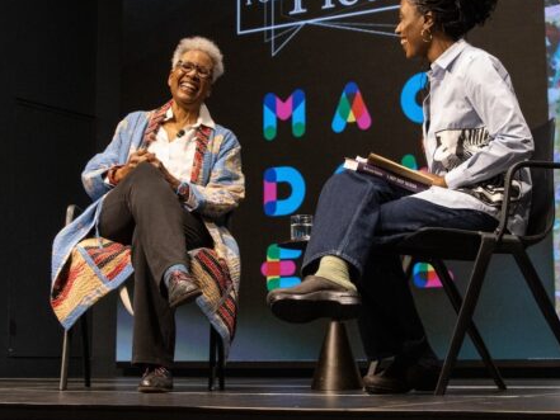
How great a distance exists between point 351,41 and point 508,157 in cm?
328

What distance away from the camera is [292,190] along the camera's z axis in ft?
19.6

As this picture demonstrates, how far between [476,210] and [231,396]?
0.74 metres

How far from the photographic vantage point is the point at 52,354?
659 centimetres

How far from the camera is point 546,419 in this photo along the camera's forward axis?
148cm

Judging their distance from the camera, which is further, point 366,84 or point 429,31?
point 366,84

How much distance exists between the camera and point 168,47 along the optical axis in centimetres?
649

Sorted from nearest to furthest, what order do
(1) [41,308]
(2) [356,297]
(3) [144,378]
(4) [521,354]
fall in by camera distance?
1. (2) [356,297]
2. (3) [144,378]
3. (4) [521,354]
4. (1) [41,308]

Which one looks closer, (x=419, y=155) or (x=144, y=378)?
(x=144, y=378)

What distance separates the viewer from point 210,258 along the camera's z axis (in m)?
3.22

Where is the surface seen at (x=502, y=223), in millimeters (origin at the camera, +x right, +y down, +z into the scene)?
(514, 32, 2621)

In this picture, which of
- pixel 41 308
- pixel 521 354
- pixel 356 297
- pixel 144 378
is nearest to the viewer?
pixel 356 297

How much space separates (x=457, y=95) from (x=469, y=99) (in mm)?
36

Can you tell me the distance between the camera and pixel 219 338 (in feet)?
12.0

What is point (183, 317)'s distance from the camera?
6.19m

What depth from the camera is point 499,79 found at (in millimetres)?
2783

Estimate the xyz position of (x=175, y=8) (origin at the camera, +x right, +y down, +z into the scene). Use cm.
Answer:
(-60, -117, 650)

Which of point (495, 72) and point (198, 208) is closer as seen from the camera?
point (495, 72)

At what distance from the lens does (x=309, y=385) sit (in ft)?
14.6

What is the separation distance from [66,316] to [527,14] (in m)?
3.02

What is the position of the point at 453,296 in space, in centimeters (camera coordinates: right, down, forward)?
(48, 24, 315)

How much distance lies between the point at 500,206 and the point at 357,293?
1.66ft

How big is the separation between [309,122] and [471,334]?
10.1ft
